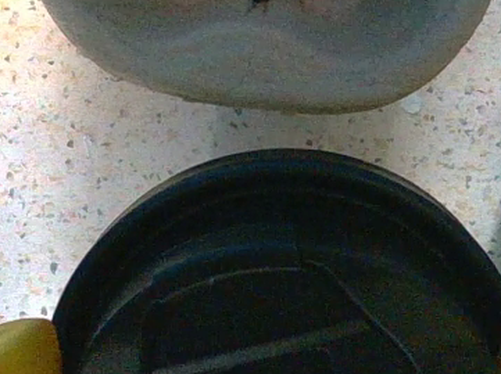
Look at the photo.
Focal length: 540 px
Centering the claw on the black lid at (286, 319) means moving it 0.2 cm right and 1.2 cm up.
